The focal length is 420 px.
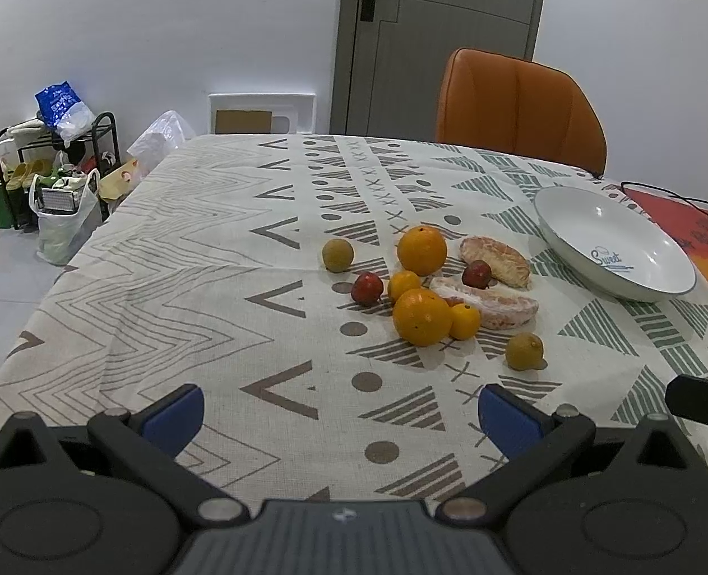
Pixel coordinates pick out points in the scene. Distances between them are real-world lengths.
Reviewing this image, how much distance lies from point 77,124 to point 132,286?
1.633 m

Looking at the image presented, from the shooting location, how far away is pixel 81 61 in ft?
4.475

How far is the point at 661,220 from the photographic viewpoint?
21.94 inches

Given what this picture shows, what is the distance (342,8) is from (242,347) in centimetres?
165.9

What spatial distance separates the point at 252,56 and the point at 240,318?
5.297 ft

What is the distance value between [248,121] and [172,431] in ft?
5.726

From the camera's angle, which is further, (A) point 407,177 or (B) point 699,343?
(A) point 407,177

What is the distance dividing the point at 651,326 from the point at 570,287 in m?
0.094

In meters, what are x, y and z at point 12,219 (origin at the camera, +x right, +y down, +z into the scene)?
(-1.701, -0.341, 1.546)

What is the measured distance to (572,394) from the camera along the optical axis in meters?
0.249

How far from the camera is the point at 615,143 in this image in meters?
1.160

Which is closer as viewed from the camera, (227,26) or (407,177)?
(407,177)

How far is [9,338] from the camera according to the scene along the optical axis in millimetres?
1108

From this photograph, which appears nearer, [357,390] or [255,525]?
[255,525]

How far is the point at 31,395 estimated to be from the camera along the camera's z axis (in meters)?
0.197

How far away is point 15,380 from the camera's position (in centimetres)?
20.1

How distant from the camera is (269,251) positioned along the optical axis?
1.124ft

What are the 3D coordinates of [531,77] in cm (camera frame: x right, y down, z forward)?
(42.9, -50.4, 84.5)

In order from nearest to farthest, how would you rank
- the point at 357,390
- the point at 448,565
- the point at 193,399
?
the point at 448,565, the point at 193,399, the point at 357,390

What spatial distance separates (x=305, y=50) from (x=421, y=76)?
50.8cm

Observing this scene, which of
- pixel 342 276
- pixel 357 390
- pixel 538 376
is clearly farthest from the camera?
pixel 342 276

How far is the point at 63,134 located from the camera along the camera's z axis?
135.4cm

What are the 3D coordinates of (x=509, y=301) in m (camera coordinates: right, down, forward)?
(0.117, 0.010, 0.298)
